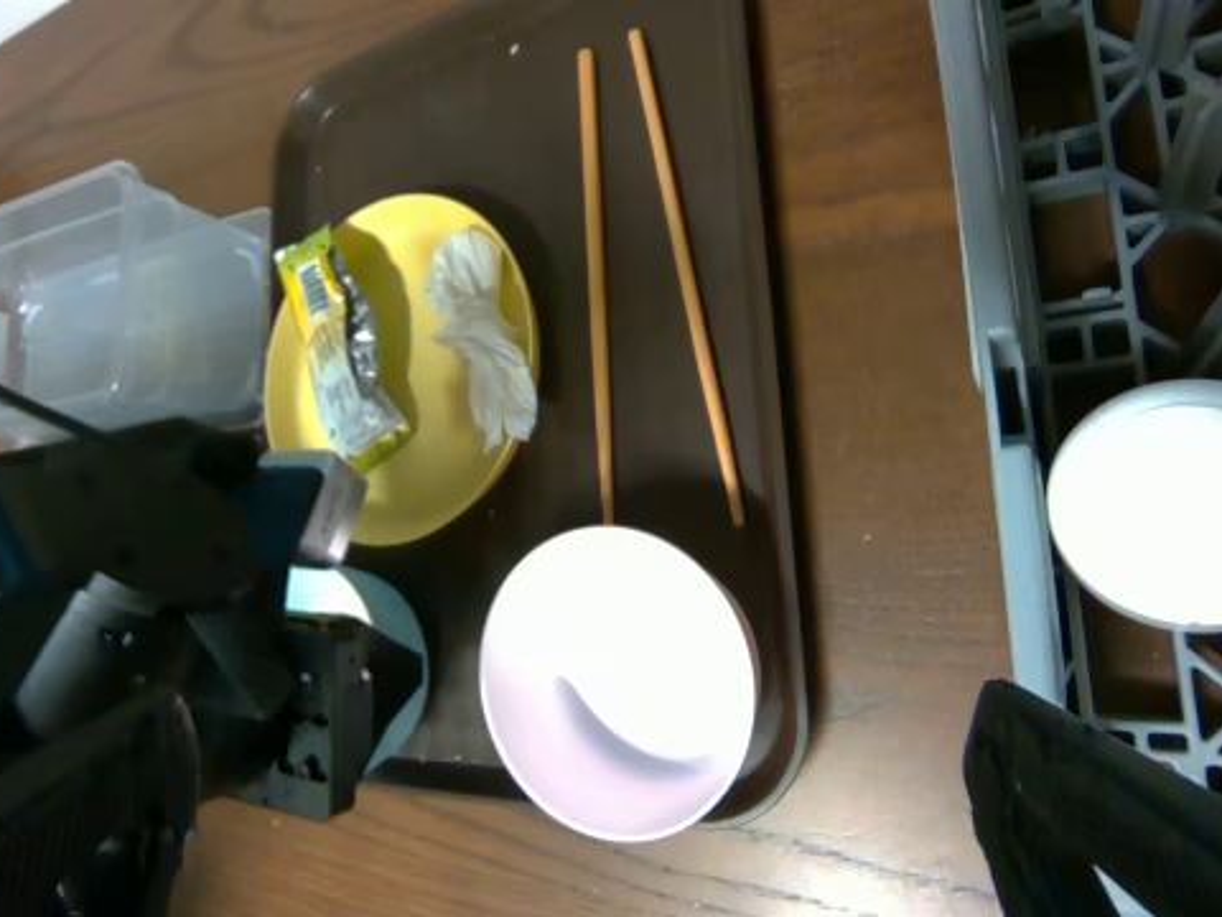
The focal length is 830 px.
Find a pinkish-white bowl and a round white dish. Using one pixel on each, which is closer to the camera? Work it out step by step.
Pinkish-white bowl: at (617, 681), depth ≈ 36.0 cm
Round white dish: at (1202, 500), depth ≈ 18.5 cm
Compare the depths: 18.5 < 36.0
Closer: round white dish
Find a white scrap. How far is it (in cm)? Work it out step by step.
Location: (477, 327)
Opposite edges: (447, 346), (516, 331)
Apparent span = √((516 − 447)² + (346 − 331)²) = 71 px
Actual span ≈ 3.4 cm
Distance from the camera = focal length × actual span ÷ apparent span = 830 × 3.4 ÷ 71 = 39.7 cm
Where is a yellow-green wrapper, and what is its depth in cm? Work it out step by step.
Location: (339, 345)
Opposite edges: (303, 239), (377, 461)
Apparent span = √((377 − 303)² + (461 − 239)²) = 234 px
Actual span ≈ 12.7 cm
Distance from the camera = focal length × actual span ÷ apparent span = 830 × 12.7 ÷ 234 = 45.0 cm
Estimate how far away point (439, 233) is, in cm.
43.2
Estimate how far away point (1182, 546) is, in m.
0.187
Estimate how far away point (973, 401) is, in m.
0.305
